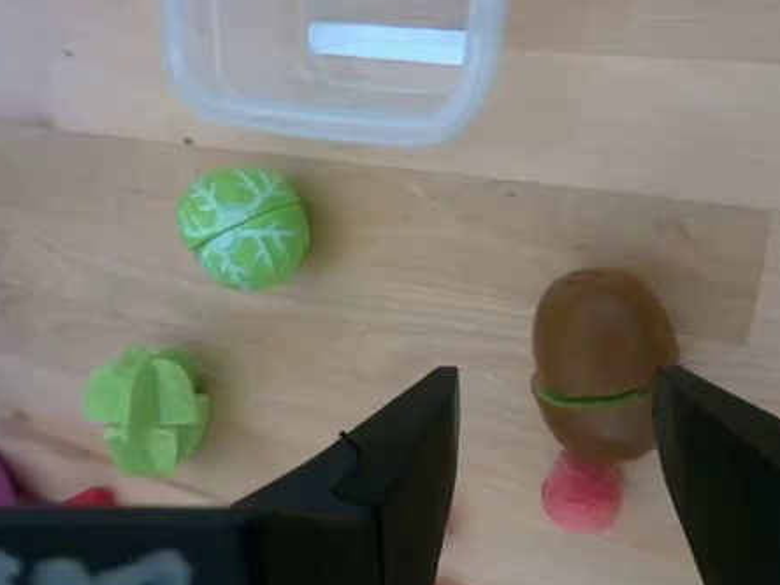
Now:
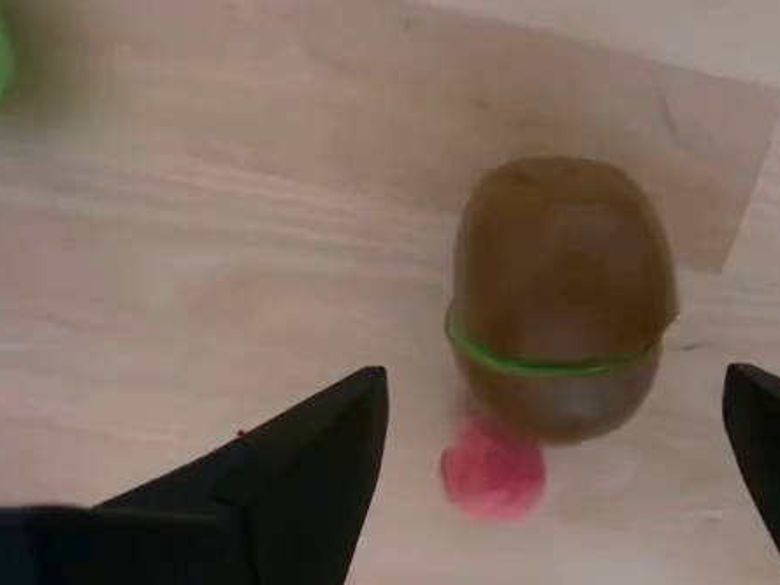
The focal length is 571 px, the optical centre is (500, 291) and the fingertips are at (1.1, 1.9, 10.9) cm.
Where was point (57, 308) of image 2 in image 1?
[319, 374]
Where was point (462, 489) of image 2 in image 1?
[553, 503]
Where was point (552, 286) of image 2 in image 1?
[583, 347]
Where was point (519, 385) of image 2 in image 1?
[569, 414]
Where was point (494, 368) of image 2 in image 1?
[554, 403]
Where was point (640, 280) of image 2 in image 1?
[639, 341]
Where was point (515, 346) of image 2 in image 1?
[565, 388]
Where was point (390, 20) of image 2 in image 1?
[501, 193]
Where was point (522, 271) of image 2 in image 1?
[566, 339]
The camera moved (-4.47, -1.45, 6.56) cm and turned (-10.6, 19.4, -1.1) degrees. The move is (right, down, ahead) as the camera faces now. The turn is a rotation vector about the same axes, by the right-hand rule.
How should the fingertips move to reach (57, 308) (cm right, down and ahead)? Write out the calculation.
Match in image 1: (319, 374)
Lens distortion: small
Without the rotation = (319, 374) rotated by (10.6, -19.4, 1.1) degrees = (72, 266)
Disparity in y = 266 - 308 = -42 px
Pixels from centre = 266 - 291 = -25 px
Depth = (focal length * move down - pixels from centre * move ahead) / disparity = (571 * (-1.45) - (-25) * 6.56) / (-42) = (-827.95 - (-164)) / (-42) = -663.95 / (-42) = 15.8 cm
Right of the camera ~ -12.5 cm
Down from the camera ~ 0.5 cm
From the fingertips = (right, down, depth) - fingertips = (-12.5, 0.5, 15.8) - (1.1, 1.9, 10.9) = (-13.6, -1.4, 4.9) cm
Between the fingers? no
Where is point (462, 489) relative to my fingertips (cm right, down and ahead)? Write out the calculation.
Match in image 1: (553, 503)
Lens distortion: small
Without the rotation = (553, 503) rotated by (10.6, -19.4, 1.1) degrees = (355, 392)
Disparity in x = 355 - 462 = -107 px
Pixels from centre = 355 - 500 = -145 px
Depth = (focal length * move right - pixels from centre * move ahead) / disparity = (571 * (-4.47) - (-145) * 6.56) / (-107) = (-2552.37 - (-951.2)) / (-107) = -1601.17 / (-107) = 15.0 cm
Right of the camera = (x - centre x) * depth / focal length = (462 - 500) * 15.0 / 571 = -1.0 cm
Down from the camera = (y - centre y) * depth / focal length = (489 - 291) * 15.0 / 571 = 5.2 cm
From the fingertips = (right, down, depth) - fingertips = (-1.0, 5.2, 15.0) - (1.1, 1.9, 10.9) = (-2.1, 3.3, 4.1) cm
Between the fingers? no
